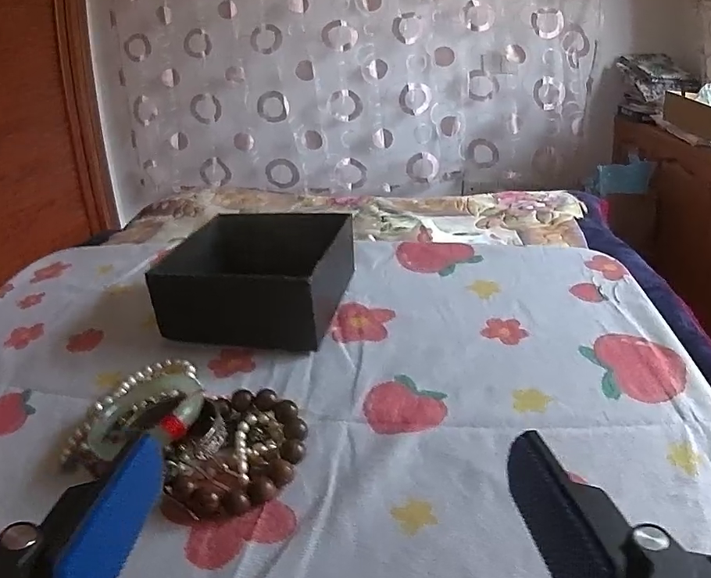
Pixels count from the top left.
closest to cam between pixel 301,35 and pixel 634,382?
pixel 634,382
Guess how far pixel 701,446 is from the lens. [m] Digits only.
0.22
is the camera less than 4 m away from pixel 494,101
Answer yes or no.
yes
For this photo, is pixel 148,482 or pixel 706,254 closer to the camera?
pixel 148,482
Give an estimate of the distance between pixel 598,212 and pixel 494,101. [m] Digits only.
0.90
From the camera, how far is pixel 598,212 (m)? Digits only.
1.31
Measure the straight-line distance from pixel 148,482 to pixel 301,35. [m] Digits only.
2.15
